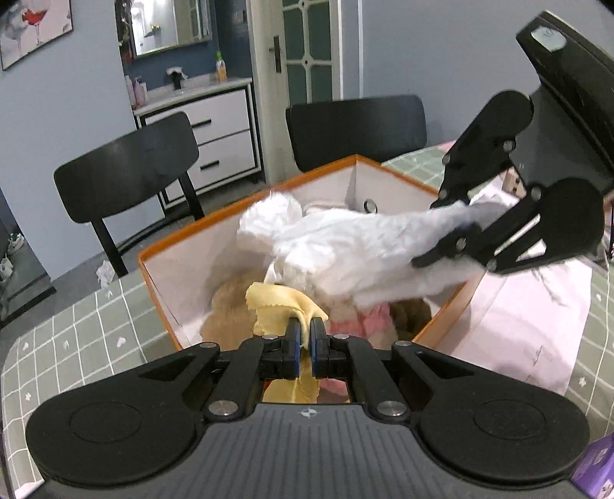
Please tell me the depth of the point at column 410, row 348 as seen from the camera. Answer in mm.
Approximately 92 millimeters.
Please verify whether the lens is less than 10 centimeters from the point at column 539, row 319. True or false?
false
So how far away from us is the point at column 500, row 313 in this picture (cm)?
30.0 centimeters from the camera.
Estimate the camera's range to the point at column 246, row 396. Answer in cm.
The point at column 246, row 396 sits about 6.4 centimeters away.
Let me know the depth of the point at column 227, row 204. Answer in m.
Around 1.923 meters.
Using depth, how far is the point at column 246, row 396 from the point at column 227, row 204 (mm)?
The distance is about 1979 millimeters.
